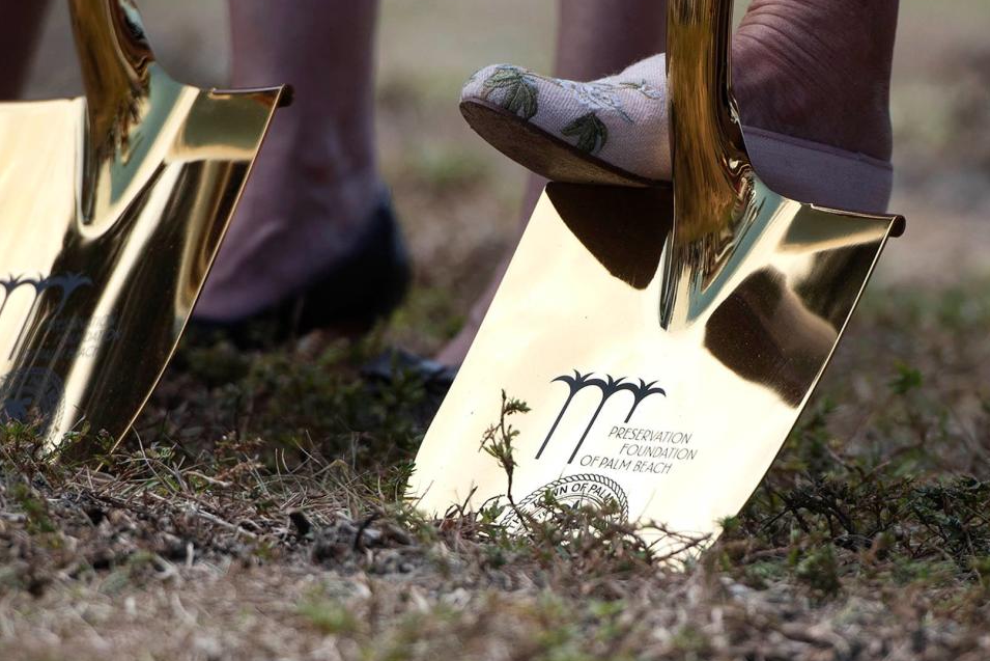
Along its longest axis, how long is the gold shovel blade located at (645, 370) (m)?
0.261 meters.
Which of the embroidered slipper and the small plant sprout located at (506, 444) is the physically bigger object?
The embroidered slipper.
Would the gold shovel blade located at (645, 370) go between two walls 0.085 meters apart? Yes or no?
No.
